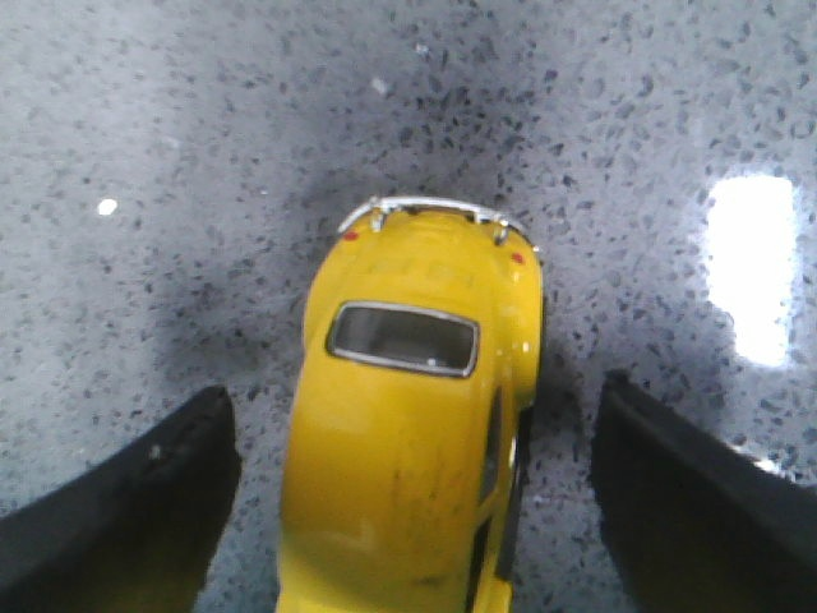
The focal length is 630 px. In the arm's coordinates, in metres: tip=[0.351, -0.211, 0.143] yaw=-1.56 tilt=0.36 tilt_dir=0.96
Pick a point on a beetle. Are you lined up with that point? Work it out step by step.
Beetle: pixel (409, 434)
Going straight down, the gripper lands at: (407, 460)
Offset right in the image ≈ 0.005 m
Offset up in the image ≈ 0.014 m
Image right, in the arm's axes = (cos(yaw), sin(yaw)) = (cos(-1.56), sin(-1.56)) = (0.011, -1.000)
Image up, in the arm's axes = (-sin(yaw), cos(yaw)) = (1.000, 0.011)
Move = offset right · image right + offset up · image up = 0.005 · (0.011, -1.000) + 0.014 · (1.000, 0.011) = (0.014, -0.005) m
Target = tip + move = (0.351, -0.211) + (0.014, -0.005) = (0.365, -0.216) m
Length of the move = √(0.014² + (-0.005)²) = 0.015 m
Lined up (within 0.02 m)? 0.015 < 0.02, so yes
